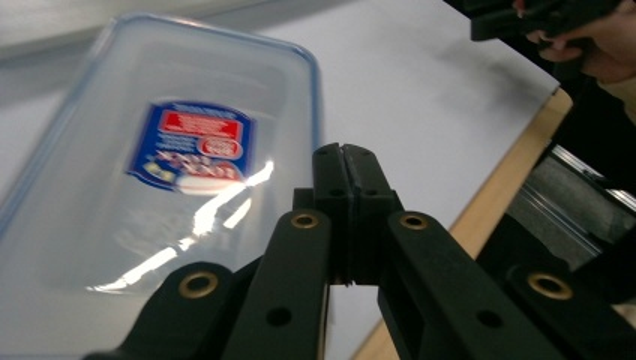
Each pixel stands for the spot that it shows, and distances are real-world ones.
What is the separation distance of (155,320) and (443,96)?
13.97 inches

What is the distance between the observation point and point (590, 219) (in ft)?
3.86

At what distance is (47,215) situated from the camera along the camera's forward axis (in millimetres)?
179

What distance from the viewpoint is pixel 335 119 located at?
279 millimetres

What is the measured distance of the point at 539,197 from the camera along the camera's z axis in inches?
45.99

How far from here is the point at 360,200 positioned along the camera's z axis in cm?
8.3

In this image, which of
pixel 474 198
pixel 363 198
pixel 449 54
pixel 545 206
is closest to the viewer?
pixel 363 198

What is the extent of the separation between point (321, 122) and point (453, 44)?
0.27 metres

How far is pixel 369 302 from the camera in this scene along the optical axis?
20.3cm

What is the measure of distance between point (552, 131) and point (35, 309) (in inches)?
19.83

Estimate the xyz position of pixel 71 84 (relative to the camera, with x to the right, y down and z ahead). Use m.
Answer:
(-0.171, -0.066, 0.224)

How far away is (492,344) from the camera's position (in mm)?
47

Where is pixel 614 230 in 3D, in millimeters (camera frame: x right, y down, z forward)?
(1080, 182, 1179)

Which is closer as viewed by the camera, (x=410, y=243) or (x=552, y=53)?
(x=410, y=243)

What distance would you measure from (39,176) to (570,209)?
1.47m

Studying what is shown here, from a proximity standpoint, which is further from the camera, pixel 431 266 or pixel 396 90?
pixel 396 90

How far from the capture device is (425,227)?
76mm

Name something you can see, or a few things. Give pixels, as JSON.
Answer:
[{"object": "red-and-blue label", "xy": [192, 146]}]
